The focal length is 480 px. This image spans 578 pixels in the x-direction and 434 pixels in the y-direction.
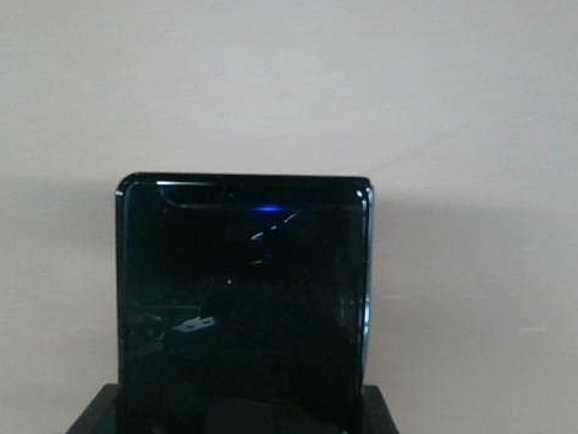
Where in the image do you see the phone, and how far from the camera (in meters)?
(244, 339), 0.130 meters

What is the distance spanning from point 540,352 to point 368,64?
0.156m

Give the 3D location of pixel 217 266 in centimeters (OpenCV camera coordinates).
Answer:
(-2.0, 1.3, 12.8)

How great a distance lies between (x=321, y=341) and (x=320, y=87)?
0.401 feet

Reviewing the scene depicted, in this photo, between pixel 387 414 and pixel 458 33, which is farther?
pixel 458 33

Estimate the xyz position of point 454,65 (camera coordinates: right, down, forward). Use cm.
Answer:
(7.2, -6.6, 21.0)

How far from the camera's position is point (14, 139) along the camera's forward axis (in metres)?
0.215

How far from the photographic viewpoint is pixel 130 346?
0.430 feet

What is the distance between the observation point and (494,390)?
0.228m

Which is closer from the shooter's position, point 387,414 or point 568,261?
point 387,414

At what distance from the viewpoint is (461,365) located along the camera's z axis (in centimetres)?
22.6

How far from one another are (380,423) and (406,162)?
0.123 meters

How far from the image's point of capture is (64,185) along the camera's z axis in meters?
0.217

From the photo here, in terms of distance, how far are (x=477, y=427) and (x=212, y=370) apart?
0.531ft

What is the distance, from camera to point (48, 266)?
0.222 meters

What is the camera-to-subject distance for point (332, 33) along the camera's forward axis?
20.9cm

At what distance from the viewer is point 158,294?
130 mm
